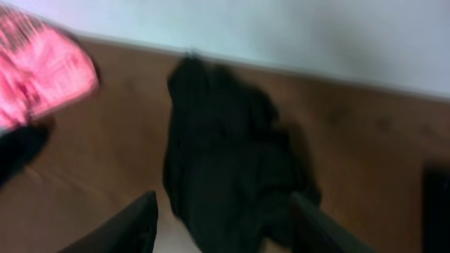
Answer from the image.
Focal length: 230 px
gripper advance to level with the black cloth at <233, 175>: 0.25 m
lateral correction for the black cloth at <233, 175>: right
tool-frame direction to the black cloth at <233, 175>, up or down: down
